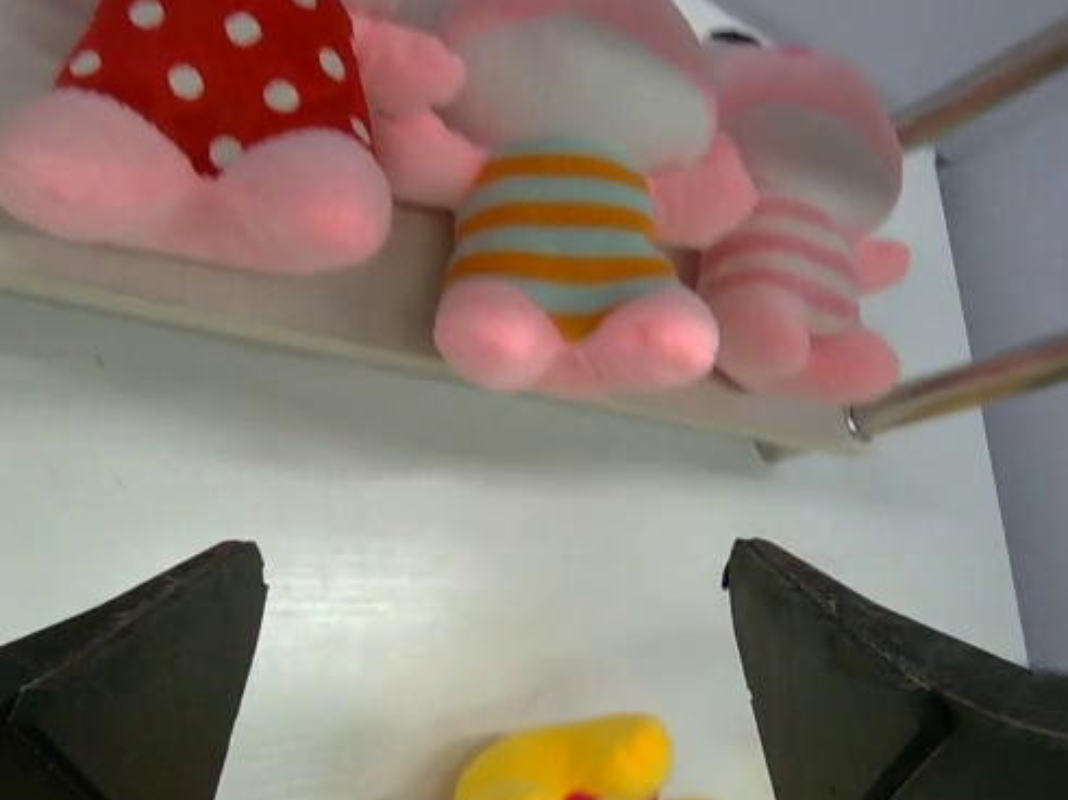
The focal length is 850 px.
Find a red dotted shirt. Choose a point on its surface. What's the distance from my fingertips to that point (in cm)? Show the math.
Where the fingertips would meet: pixel (494, 555), depth ≈ 14.9 cm
Red dotted shirt: pixel (220, 35), depth ≈ 21.5 cm
Forward = object depth - fingertip depth = 21.5 - 14.9 = 6.6 cm
Right of the fingertips ≈ -7.3 cm
Down from the fingertips ≈ -12.5 cm
Straight-line distance = √(forward² + right² + down²) = √(6.6² + (-7.3)² + (-12.5)²) = 15.9 cm
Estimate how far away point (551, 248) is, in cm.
28.2
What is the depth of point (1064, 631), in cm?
72.7
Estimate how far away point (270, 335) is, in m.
0.283
